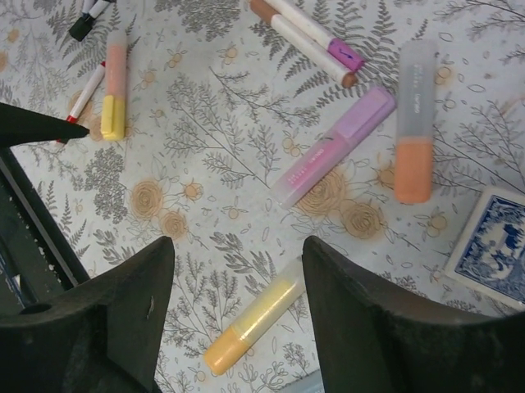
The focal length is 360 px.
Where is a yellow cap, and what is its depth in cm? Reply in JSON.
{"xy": [227, 348], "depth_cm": 28.9}
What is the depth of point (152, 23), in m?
0.371
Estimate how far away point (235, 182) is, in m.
0.318
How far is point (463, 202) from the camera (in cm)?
24.5
